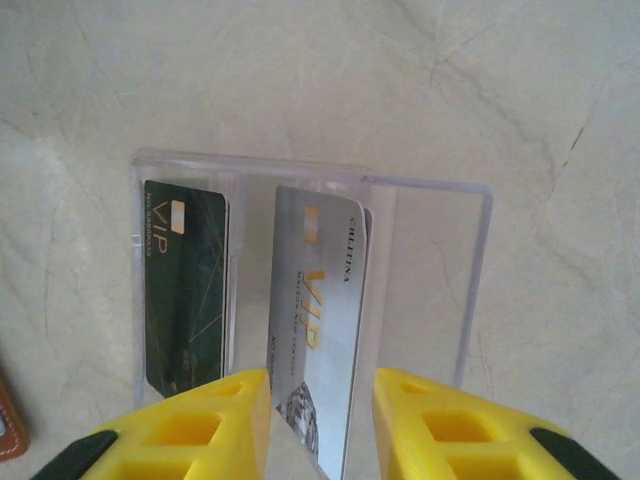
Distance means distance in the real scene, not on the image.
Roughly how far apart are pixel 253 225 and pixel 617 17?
0.168 m

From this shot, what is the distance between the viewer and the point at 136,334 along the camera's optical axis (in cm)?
17.2

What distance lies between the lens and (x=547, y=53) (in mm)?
157

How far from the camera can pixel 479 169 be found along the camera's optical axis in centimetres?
16.5

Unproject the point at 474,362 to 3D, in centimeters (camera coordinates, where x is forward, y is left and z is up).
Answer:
(18.2, -7.4, -5.6)

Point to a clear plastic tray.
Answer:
(480, 250)

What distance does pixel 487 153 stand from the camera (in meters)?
0.163

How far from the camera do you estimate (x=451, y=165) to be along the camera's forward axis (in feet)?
0.537

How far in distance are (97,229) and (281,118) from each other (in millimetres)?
89

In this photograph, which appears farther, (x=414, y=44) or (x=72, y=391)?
(x=72, y=391)

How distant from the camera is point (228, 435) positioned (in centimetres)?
6.2

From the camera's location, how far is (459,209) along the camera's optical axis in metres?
0.168

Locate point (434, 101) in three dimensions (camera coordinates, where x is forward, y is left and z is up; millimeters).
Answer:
(158, -48, 57)

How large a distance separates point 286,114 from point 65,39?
8.8 cm

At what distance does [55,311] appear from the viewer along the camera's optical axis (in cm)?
16.8

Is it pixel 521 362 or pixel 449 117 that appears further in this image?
pixel 521 362

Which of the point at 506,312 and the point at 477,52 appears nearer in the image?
the point at 477,52

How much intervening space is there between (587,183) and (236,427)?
6.92 inches
